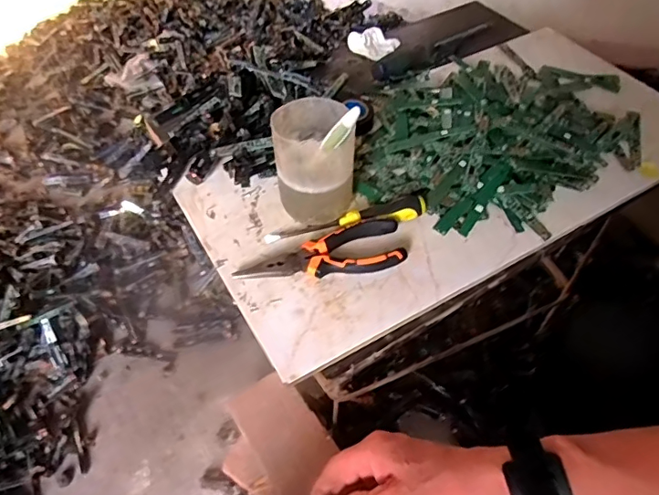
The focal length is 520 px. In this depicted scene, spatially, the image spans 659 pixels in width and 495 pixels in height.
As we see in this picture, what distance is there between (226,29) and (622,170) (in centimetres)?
115.7

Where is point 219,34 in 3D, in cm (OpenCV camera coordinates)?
(-29.9, -58.0, 142.6)

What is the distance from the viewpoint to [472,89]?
1.963ft

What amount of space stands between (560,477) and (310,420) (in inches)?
18.52

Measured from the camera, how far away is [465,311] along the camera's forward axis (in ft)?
3.134

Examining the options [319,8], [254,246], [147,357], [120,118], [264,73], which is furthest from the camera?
[319,8]

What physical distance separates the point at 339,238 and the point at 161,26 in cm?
117.3

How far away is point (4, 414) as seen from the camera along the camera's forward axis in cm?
80.8

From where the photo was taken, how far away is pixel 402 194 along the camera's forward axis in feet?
1.766

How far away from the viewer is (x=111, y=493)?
773mm

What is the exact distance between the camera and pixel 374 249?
0.508 meters

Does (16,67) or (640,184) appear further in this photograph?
(16,67)

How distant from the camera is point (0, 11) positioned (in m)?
1.477

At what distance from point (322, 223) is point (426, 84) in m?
0.270

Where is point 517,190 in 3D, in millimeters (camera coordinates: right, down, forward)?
(191, -58, 531)

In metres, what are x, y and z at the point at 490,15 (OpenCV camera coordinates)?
(0.239, -0.343, 0.776)

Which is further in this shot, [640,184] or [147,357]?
[147,357]

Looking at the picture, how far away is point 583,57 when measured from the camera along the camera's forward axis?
69.7 centimetres

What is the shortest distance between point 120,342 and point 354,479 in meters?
0.665

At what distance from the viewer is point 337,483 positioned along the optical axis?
384mm

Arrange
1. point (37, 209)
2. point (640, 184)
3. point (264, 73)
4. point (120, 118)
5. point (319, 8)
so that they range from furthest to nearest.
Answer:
point (319, 8), point (120, 118), point (37, 209), point (264, 73), point (640, 184)

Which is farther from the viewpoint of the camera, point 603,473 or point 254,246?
point 254,246

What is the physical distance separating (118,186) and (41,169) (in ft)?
0.594
